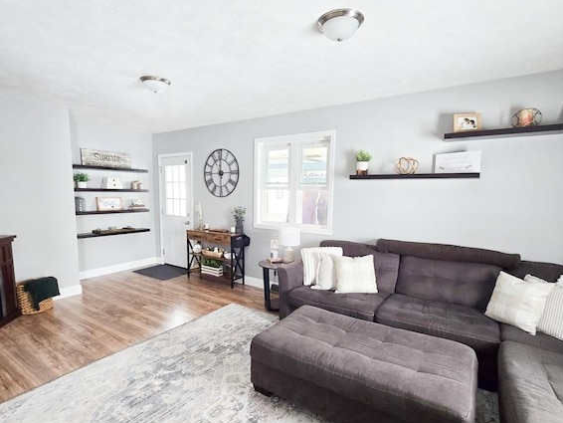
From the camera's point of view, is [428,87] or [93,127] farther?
[93,127]

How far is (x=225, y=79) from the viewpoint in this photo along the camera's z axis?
2703mm

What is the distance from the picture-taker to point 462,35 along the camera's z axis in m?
2.00

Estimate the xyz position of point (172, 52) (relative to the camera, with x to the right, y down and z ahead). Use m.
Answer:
(-0.82, -1.19, 2.17)

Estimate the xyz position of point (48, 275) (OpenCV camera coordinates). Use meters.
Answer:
(-2.96, 0.81, 3.50)

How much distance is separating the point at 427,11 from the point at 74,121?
464 cm

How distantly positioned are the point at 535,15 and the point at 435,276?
203 centimetres

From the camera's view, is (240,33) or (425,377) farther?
(240,33)

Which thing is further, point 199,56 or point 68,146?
point 68,146

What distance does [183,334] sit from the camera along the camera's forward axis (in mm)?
2764

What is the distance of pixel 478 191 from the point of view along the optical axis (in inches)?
111

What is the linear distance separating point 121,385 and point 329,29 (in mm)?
2806

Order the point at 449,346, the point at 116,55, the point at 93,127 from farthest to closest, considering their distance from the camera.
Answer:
1. the point at 93,127
2. the point at 116,55
3. the point at 449,346

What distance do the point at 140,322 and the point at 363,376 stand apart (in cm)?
247

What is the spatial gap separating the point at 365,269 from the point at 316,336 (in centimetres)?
117

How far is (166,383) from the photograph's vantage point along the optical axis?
2.06 metres

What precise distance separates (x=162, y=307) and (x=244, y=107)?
2.67 m

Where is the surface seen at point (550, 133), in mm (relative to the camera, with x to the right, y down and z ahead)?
(2258, -647, 2534)

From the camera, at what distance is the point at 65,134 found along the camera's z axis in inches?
141

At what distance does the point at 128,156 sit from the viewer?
4944 mm

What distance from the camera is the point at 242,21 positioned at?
180 cm

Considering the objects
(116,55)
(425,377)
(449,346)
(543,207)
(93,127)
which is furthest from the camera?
(93,127)

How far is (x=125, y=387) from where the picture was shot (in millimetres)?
2005
